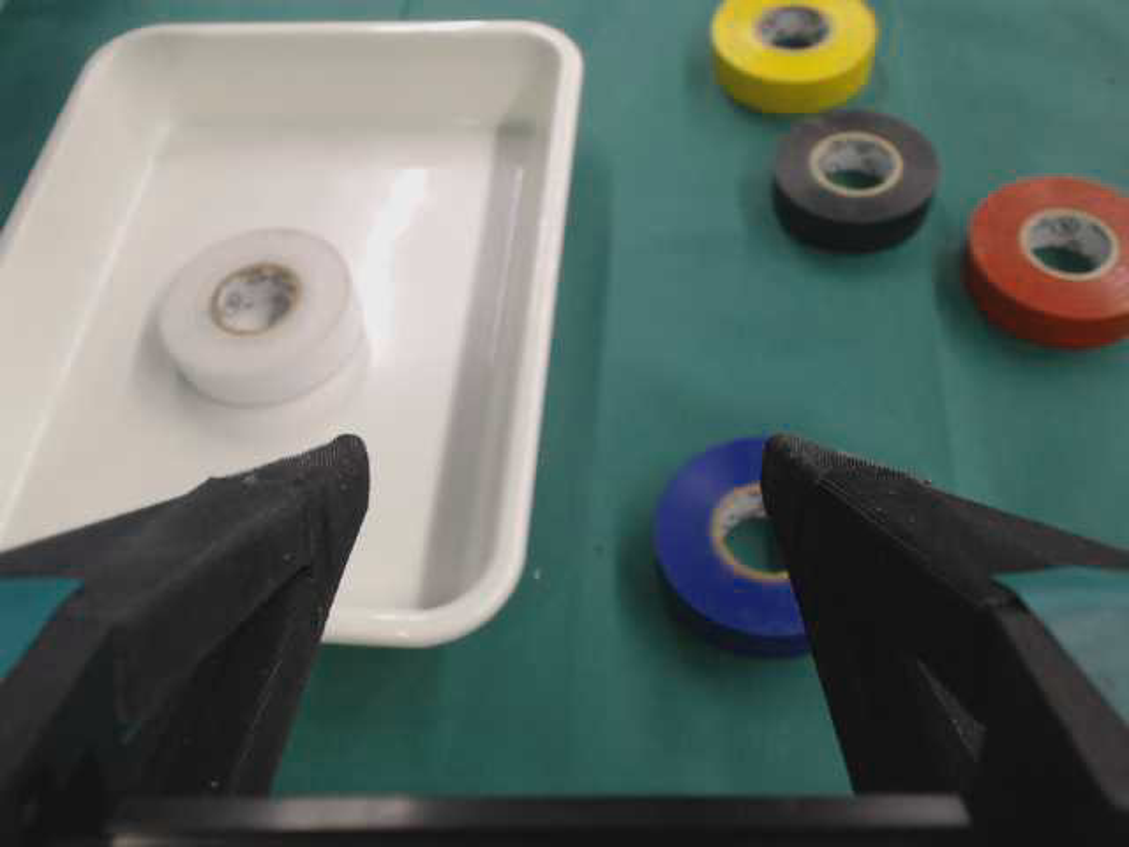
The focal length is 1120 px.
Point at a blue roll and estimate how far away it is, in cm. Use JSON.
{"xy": [738, 604], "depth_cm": 35.8}
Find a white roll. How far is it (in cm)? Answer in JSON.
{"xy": [260, 316], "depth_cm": 44.7}
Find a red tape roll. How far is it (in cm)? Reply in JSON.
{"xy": [1048, 237], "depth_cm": 44.6}
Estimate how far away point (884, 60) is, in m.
0.527
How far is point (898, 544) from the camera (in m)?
0.115
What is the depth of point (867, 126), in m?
0.477
